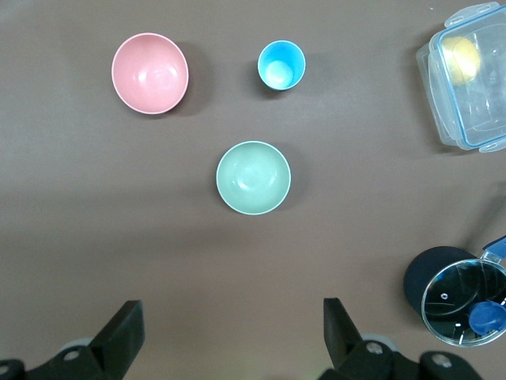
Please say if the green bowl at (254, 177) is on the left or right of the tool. right
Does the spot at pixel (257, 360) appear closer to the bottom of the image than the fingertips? yes
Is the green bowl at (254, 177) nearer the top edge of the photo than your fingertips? yes
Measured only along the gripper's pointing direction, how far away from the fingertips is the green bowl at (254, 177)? 17.3 in
